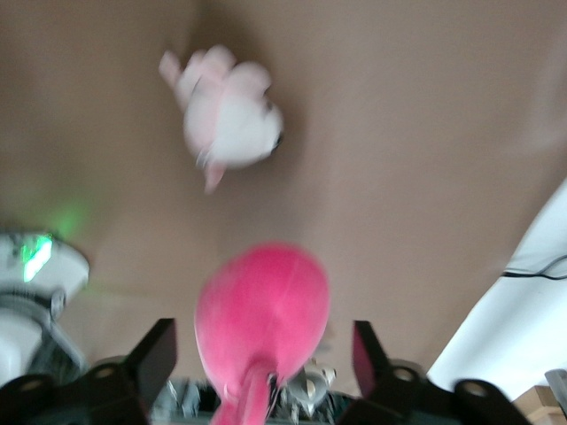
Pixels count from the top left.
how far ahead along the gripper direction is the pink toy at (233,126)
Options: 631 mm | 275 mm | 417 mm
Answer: 275 mm
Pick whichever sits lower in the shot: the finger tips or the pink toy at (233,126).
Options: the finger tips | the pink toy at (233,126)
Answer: the finger tips
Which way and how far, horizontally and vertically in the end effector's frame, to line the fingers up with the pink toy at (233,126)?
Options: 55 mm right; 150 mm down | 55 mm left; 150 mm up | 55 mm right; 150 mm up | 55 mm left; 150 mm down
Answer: 55 mm left; 150 mm up
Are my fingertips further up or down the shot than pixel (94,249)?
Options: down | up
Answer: down
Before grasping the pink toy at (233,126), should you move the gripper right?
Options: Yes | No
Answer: No
